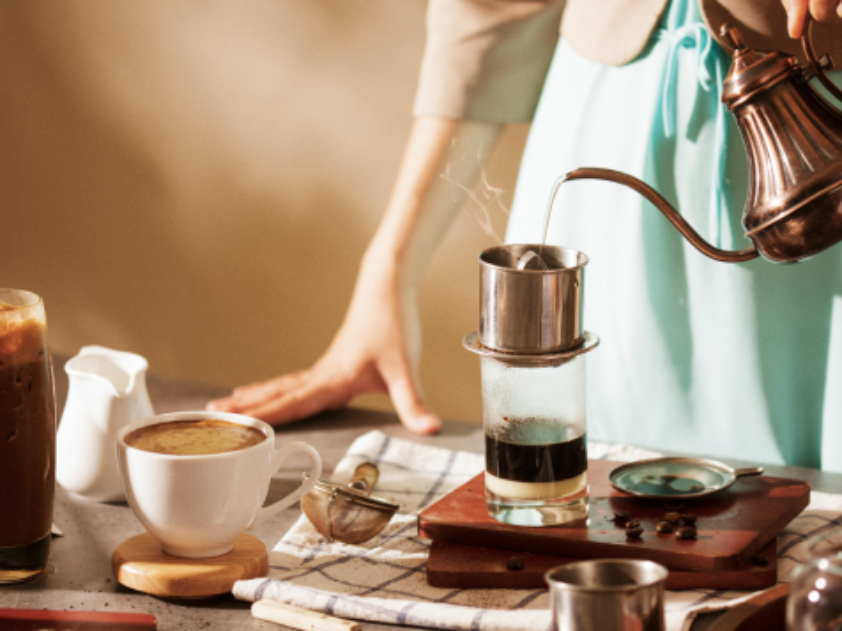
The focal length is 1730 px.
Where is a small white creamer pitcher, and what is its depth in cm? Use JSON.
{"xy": [98, 419], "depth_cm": 128.2}
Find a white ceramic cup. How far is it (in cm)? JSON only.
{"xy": [206, 486], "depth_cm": 112.4}
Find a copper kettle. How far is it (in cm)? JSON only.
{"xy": [796, 159], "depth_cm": 105.8}
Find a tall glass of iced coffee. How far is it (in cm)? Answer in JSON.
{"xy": [0, 432], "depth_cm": 113.9}
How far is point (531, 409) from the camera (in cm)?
118.8
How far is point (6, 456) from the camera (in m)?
1.14
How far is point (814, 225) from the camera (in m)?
1.05
